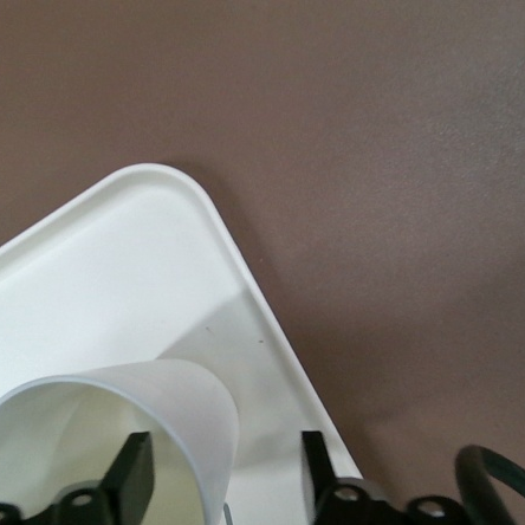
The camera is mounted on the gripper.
Distance from the fingertips to the white cup seen at (53, 434): 63 millimeters.
With the gripper as reference, the tray seen at (131, 274) sits to the left.
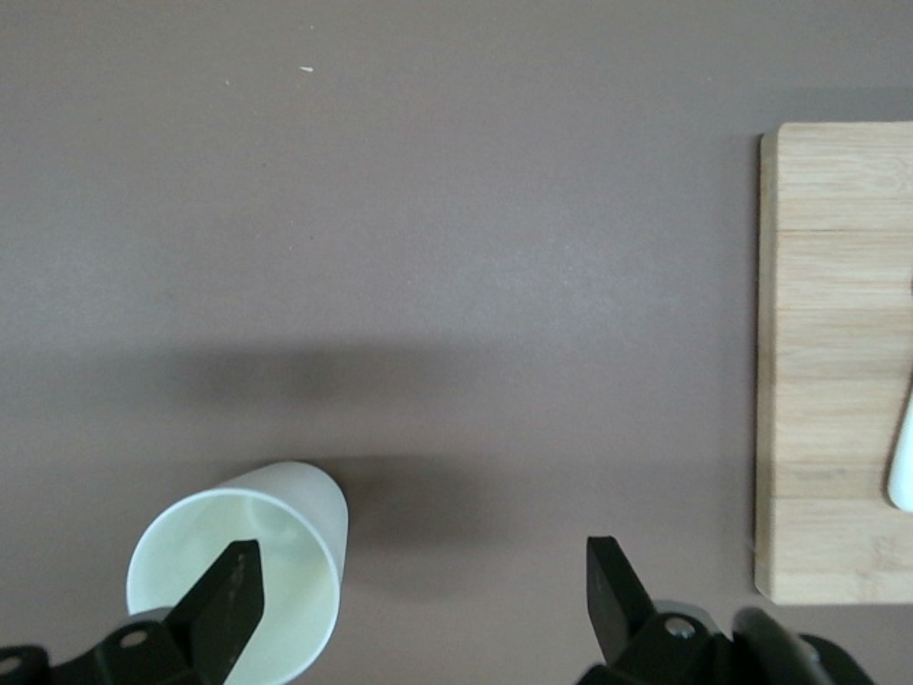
Distance from the fingertips to the white cup seen at (287, 505): 60 millimeters.
With the gripper as reference, the wooden cutting board seen at (835, 298) sits to the right.
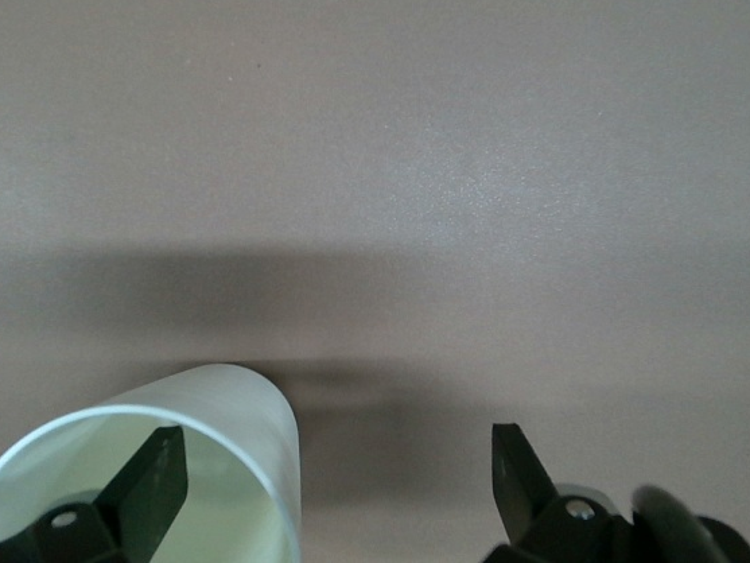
Distance from the fingertips to the white cup seen at (239, 516): 65 millimeters.
